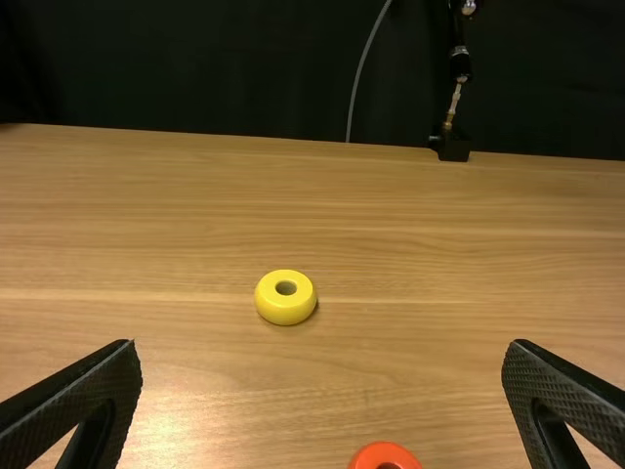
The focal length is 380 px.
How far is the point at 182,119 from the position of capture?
25.46 inches

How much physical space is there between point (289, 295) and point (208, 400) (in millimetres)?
91

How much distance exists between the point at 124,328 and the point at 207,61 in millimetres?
474

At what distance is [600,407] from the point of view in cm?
5.9

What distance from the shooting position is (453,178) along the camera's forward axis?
53.8 centimetres

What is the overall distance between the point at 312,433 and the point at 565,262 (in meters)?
0.32

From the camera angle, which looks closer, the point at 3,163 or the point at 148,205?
the point at 148,205

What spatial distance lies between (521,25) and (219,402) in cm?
72.1

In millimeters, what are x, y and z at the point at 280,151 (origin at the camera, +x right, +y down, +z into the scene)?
(-51, -118, 558)

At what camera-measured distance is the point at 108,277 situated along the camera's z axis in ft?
1.03

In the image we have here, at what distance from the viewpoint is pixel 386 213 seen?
44.1cm

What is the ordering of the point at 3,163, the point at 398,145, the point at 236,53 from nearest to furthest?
1. the point at 3,163
2. the point at 236,53
3. the point at 398,145

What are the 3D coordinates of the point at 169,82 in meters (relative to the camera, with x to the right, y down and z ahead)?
(-0.237, -0.243, 0.615)

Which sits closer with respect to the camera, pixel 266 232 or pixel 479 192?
pixel 266 232

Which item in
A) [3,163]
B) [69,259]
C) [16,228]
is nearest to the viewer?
[69,259]

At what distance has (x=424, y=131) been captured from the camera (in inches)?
26.73

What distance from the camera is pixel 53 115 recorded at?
636 millimetres

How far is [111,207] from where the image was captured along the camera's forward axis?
401 mm

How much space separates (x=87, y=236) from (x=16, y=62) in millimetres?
436

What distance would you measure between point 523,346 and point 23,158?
0.58 meters

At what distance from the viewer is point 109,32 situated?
57.3cm

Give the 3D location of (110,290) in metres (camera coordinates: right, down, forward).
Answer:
(-0.164, 0.046, 0.303)

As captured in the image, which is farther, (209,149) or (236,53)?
(236,53)
